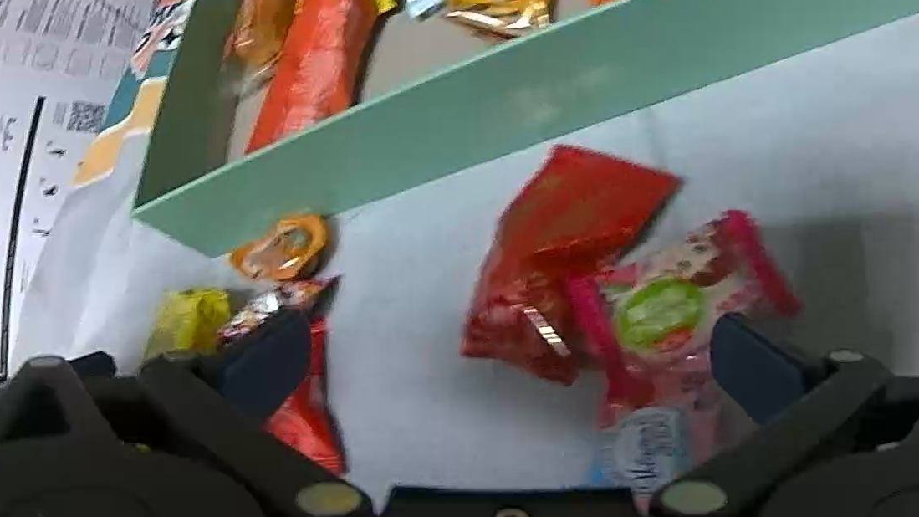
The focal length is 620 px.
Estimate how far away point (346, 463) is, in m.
0.221
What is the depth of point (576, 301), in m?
0.200
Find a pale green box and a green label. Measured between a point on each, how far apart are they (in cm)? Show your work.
Pale green box: pixel (766, 5), depth ≈ 19.6 cm
Green label: pixel (663, 307), depth ≈ 18.4 cm
Gap across the image ≈ 10.7 cm
Depth gap = 19.6 - 18.4 = 1.2 cm
Distance = √(gap across the image² + depth gap²) = √(10.7² + 1.2²) = 10.8 cm
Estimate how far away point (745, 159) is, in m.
0.209
